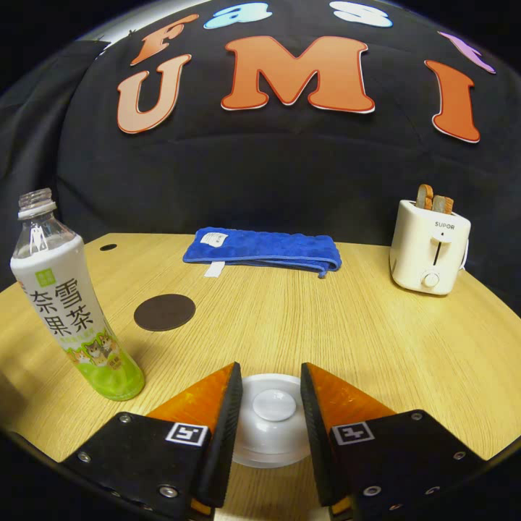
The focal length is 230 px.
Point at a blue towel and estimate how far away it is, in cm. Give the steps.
Location: (239, 247)
Opposite edges: (189, 246), (339, 257)
Apparent span = √((339 − 189)² + (257 − 246)²) = 150 px
True span ≈ 34.8 cm
Depth = focal length × true span / apparent span = 230 × 34.8 / 150 = 53.4 cm
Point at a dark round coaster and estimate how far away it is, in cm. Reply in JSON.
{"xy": [165, 312], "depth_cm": 30.9}
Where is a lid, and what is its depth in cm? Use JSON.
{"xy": [270, 442], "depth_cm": 9.3}
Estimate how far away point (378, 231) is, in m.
0.579
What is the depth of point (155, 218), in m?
0.644
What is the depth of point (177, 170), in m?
0.573
